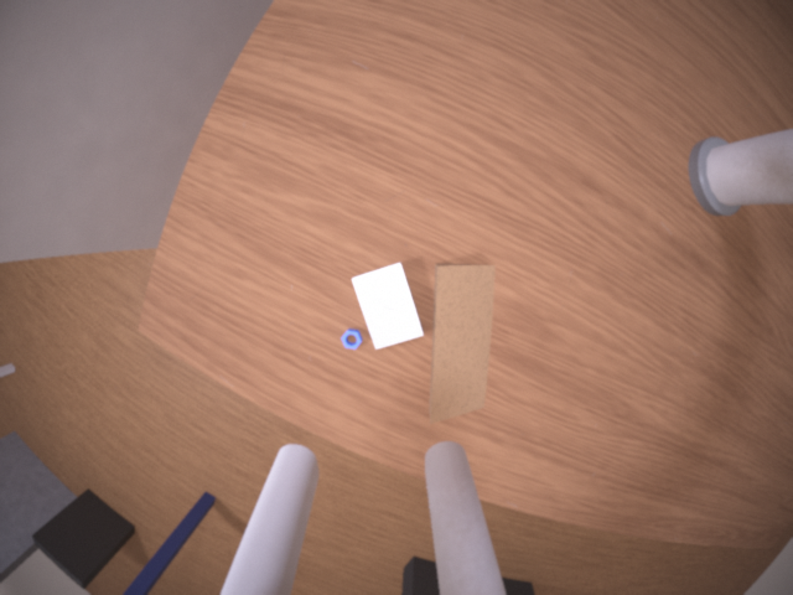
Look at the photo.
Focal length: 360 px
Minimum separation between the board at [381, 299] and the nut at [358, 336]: 12 mm
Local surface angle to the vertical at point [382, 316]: 89 deg
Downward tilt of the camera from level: 81 deg
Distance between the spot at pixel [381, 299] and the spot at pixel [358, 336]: 41 mm
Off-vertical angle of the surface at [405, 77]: 90 deg
